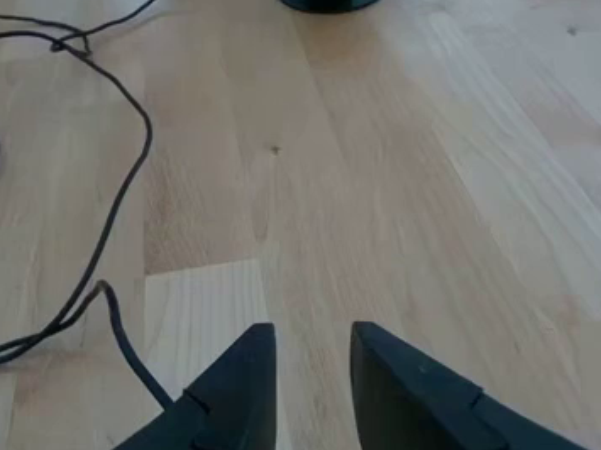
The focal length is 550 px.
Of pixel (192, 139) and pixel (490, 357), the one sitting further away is pixel (192, 139).
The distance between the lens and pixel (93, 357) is 17.8 cm.
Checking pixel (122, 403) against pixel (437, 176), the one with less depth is pixel (122, 403).
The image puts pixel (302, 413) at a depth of 16.5 cm.
